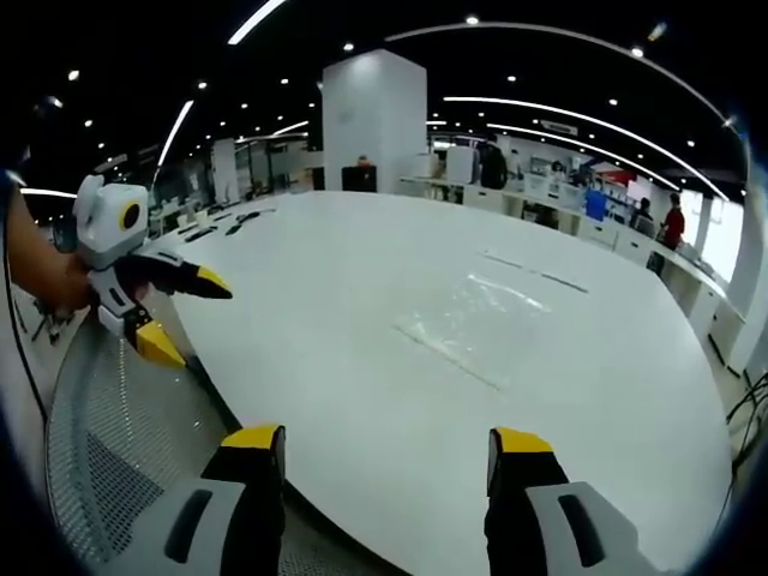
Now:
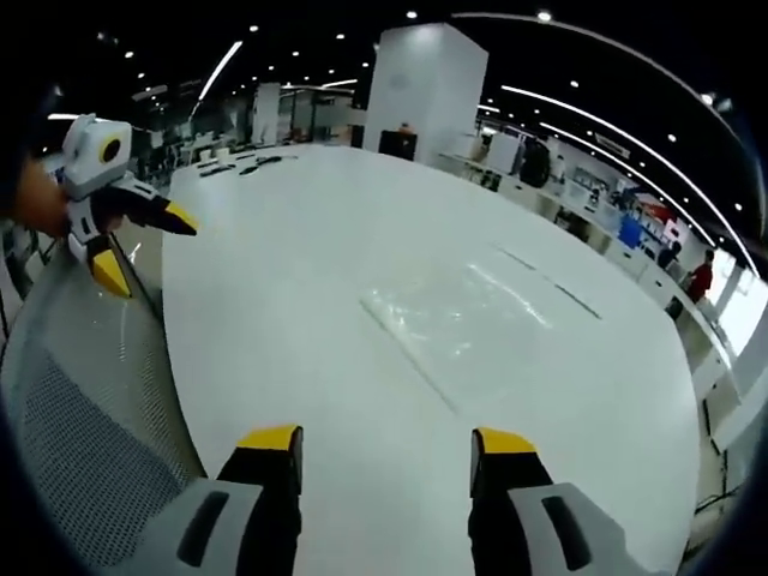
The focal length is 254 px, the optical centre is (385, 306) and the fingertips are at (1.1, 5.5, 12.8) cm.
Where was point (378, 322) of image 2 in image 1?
[412, 338]
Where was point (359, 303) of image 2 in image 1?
[391, 327]
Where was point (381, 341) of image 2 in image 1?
[421, 353]
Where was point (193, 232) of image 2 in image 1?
[229, 295]
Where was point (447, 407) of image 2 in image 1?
[494, 390]
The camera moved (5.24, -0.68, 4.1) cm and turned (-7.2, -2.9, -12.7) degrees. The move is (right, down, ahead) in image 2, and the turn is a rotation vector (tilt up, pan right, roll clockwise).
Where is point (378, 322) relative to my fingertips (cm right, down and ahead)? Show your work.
In image 1: (412, 338)
Lens distortion: small
Corrected for the turn = (412, 338) rotated by (7.2, 2.9, 12.7) degrees = (421, 313)
Disparity in x = 421 − 378 = 43 px
Pixels from centre = 421 − 385 = 36 px
Depth = (focal length × move right − pixels from centre × move ahead) / disparity = (254 × 5.24 − 36 × 4.1) / 43 = (1330.96 − 147.6) / 43 = 1183.36 / 43 = 27.5 cm
Right of the camera = (x − centre x) × depth / focal length = (378 − 385) × 27.5 / 254 = -0.8 cm
Down from the camera = (y − centre y) × depth / focal length = (322 − 306) × 27.5 / 254 = 1.7 cm
From the fingertips = (right, down, depth) − fingertips = (-0.8, 1.7, 27.5) − (1.1, 5.5, 12.8) = (-1.9, -3.8, 14.7) cm
If I closed now, would that point be between the fingertips? no
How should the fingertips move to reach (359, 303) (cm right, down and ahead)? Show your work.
In image 1: (391, 327)
Lens distortion: small
Corrected for the turn = (391, 327) rotated by (7.2, 2.9, 12.7) degrees = (403, 298)
Disparity in x = 403 − 359 = 44 px
Pixels from centre = 403 − 385 = 18 px
Depth = (focal length × move right − pixels from centre × move ahead) / disparity = (254 × 5.24 − 18 × 4.1) / 44 = (1330.96 − 73.8) / 44 = 1257.16 / 44 = 28.6 cm
Right of the camera = (x − centre x) × depth / focal length = (359 − 385) × 28.6 / 254 = -2.9 cm
Down from the camera = (y − centre y) × depth / focal length = (303 − 306) × 28.6 / 254 = -0.3 cm
From the fingertips = (right, down, depth) − fingertips = (-2.9, -0.3, 28.6) − (1.1, 5.5, 12.8) = (-4.0, -5.8, 15.8) cm
If I closed now, would that point be between the fingertips? no
